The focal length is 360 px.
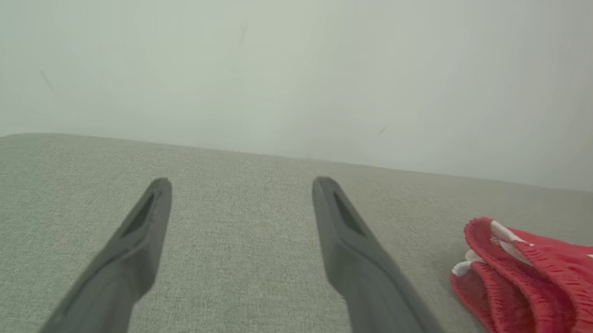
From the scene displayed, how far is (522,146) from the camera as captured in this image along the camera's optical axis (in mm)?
715

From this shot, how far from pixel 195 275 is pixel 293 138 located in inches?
16.74

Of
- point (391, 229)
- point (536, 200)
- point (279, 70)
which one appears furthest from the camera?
point (279, 70)

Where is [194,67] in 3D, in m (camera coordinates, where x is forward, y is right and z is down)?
(0.565, -0.167, -0.163)

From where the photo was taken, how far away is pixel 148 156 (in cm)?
39.3

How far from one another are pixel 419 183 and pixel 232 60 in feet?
1.10

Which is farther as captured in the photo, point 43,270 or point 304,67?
point 304,67

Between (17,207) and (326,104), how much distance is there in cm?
48.3

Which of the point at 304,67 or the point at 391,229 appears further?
the point at 304,67

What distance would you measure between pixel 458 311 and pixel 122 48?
1.839ft

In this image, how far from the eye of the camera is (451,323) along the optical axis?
0.26 metres

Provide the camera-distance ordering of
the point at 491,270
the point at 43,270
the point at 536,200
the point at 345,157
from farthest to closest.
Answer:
the point at 345,157, the point at 536,200, the point at 491,270, the point at 43,270

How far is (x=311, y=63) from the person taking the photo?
593mm

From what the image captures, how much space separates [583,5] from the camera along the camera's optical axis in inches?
24.53

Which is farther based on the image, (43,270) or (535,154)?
(535,154)

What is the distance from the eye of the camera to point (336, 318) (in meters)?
0.24

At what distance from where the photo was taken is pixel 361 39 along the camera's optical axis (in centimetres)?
59.1

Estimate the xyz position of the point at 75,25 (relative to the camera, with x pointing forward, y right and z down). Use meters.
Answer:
(0.508, -0.344, -0.226)

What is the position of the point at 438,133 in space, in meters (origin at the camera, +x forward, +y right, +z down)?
(0.680, 0.253, -0.058)

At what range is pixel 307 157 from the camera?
0.66 m

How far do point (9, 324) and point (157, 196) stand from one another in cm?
18.0

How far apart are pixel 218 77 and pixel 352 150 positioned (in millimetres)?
275

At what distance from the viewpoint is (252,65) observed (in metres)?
0.58
